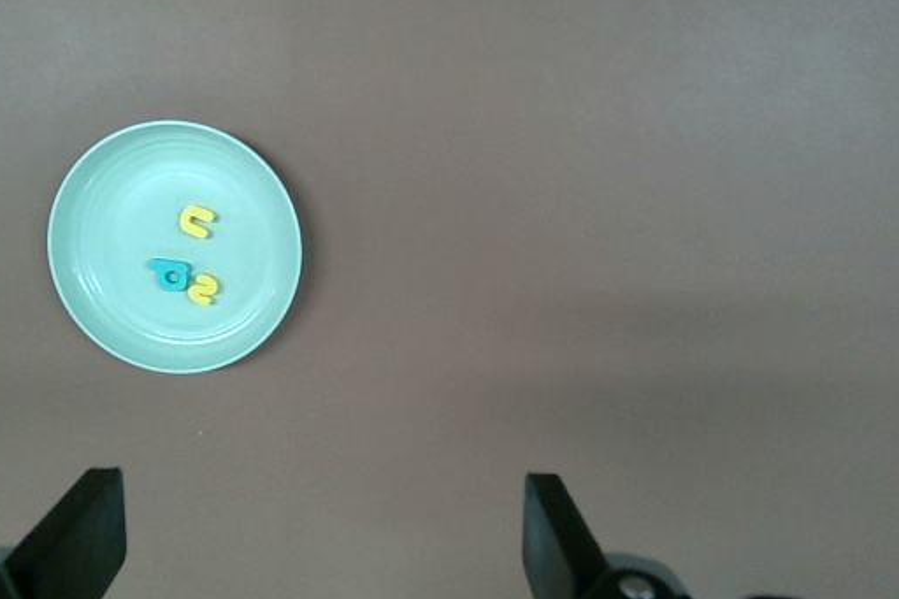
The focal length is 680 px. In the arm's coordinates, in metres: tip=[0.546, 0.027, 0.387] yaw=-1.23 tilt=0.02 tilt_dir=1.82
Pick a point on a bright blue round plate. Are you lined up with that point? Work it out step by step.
Bright blue round plate: at (122, 201)
Going straight down, the gripper lands at: (366, 259)
Error right in the picture ≈ -0.193 m
Error up in the picture ≈ 0.050 m
Picture right, in the arm's axes = (cos(yaw), sin(yaw)) = (cos(-1.23), sin(-1.23)) = (0.334, -0.942)
Picture up, in the arm's axes = (-sin(yaw), cos(yaw)) = (0.942, 0.334)
Move = error right × picture right + error up × picture up = -0.193 × (0.334, -0.942) + 0.050 × (0.942, 0.334) = (-0.017, 0.199) m
New position = tip + move = (0.546, 0.027) + (-0.017, 0.199) = (0.529, 0.226) m
Distance to move = √((-0.017)² + 0.199²) = 0.200 m
Lined up (within 0.02 m)? 0.200 ≥ 0.02, so no
